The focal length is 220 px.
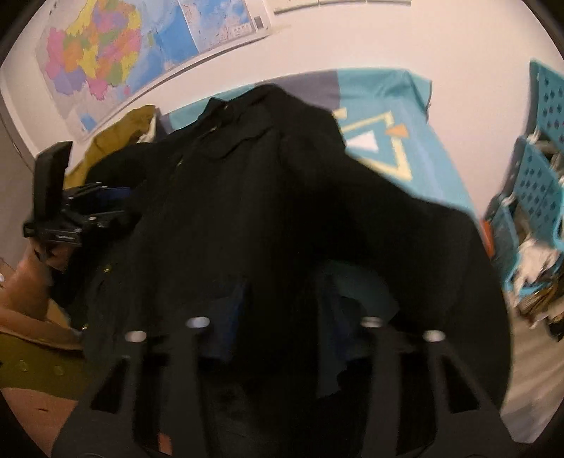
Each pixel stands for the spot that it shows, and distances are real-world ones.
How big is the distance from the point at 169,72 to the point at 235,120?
0.299 m

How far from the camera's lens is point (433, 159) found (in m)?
0.182

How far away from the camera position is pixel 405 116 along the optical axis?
9.43 inches

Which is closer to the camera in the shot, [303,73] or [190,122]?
[303,73]

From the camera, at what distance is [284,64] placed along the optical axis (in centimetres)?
33.7

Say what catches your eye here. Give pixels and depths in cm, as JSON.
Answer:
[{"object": "turquoise patterned bed cover", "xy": [405, 116], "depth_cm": 23.8}]

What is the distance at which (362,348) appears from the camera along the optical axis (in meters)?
0.066

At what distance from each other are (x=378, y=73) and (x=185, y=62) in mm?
410

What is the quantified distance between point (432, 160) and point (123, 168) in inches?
18.83

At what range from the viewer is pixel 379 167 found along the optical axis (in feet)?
0.635

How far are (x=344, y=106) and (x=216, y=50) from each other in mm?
297

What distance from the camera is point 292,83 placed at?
1.178 ft

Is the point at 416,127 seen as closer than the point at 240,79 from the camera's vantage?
Yes

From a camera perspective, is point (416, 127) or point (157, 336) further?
point (416, 127)

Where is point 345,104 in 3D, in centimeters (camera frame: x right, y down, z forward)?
(9.9, -20.0, 29.8)

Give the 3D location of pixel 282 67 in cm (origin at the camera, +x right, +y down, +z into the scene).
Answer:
(-0.4, -31.9, 34.3)

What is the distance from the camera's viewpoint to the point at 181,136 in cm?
32.7

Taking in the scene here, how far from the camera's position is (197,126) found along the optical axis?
31.7cm
